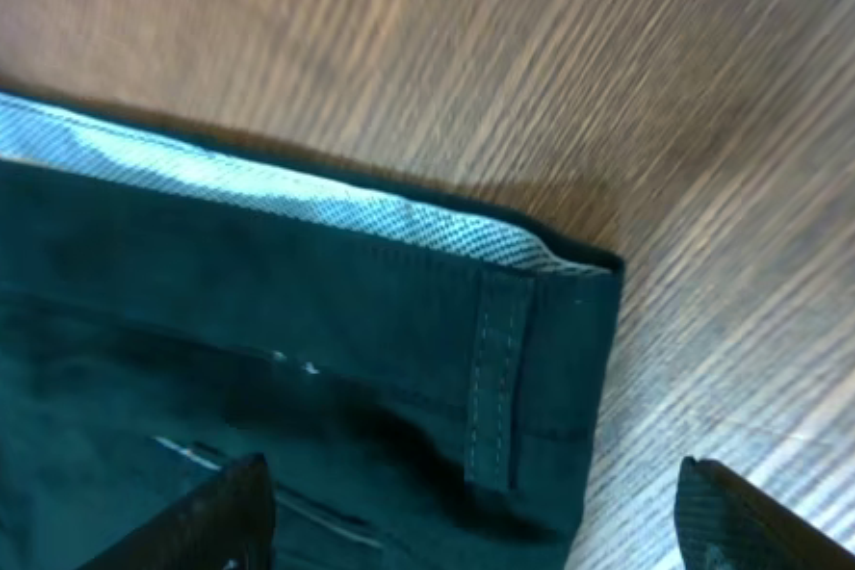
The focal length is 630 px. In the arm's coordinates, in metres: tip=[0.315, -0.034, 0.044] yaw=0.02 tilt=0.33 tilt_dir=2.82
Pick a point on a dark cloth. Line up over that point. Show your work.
Dark cloth: pixel (116, 316)
Where the gripper would land: (544, 373)
Error right in the picture ~ -0.113 m
Error up in the picture ~ -0.003 m
Picture right, in the arm's axes = (cos(yaw), sin(yaw)) = (cos(0.02), sin(0.02)) = (1.000, 0.020)
Picture up, in the arm's axes = (-sin(yaw), cos(yaw)) = (-0.020, 1.000)
Move = error right * picture right + error up * picture up = -0.113 * (1.000, 0.020) + (-0.003) * (-0.020, 1.000) = (-0.113, -0.005) m
Goal = tip + move = (0.315, -0.034) + (-0.113, -0.005) = (0.202, -0.039) m
Distance to move = sqrt((-0.113)**2 + (-0.005)**2) = 0.113 m
Lined up before the move (within 0.02 m)? 0.113 >= 0.02, so no
